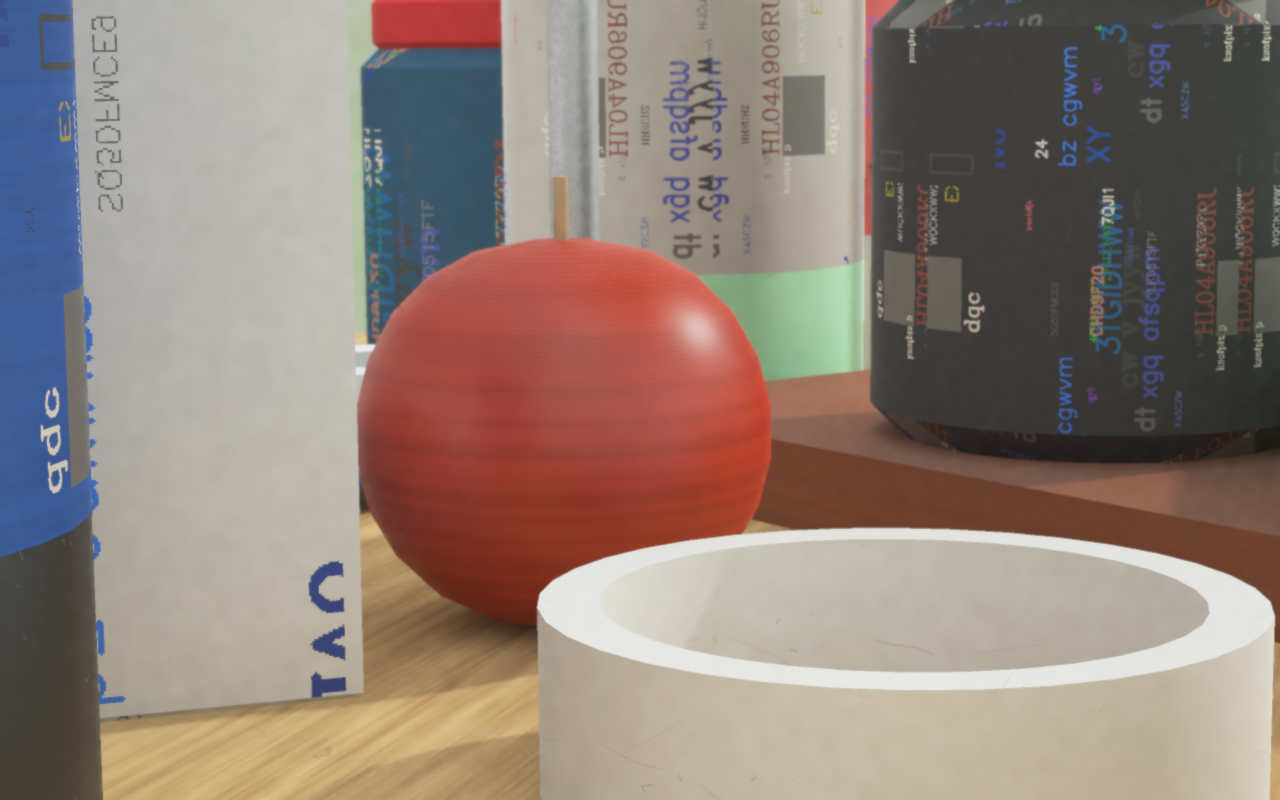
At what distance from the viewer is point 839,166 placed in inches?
23.52

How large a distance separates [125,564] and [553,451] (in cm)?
6.6

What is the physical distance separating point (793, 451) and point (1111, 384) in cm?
6.6

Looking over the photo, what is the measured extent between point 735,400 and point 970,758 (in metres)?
0.125

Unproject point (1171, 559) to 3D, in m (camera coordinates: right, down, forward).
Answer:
(0.071, 0.021, 0.341)

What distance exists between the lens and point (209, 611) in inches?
14.06

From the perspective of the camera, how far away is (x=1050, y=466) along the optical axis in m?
0.458

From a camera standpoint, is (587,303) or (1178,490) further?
(1178,490)

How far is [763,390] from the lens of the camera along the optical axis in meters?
0.405

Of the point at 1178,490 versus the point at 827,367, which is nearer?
the point at 1178,490

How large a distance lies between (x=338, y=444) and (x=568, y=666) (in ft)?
0.241

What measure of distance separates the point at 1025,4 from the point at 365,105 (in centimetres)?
30.8

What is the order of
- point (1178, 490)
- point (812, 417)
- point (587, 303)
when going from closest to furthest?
point (587, 303), point (1178, 490), point (812, 417)

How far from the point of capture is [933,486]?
1.495ft

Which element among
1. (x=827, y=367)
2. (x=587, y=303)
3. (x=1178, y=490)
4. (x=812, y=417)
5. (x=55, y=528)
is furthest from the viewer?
(x=827, y=367)

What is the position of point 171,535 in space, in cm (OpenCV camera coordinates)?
(-6.5, 1.9, 35.4)

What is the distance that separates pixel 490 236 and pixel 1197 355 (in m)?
0.287

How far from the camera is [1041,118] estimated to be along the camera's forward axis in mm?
449

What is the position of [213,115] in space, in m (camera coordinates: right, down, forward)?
(-0.058, -0.039, 0.348)

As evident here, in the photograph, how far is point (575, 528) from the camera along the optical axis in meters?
0.381

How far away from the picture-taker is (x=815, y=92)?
1.929ft

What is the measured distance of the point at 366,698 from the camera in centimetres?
36.6
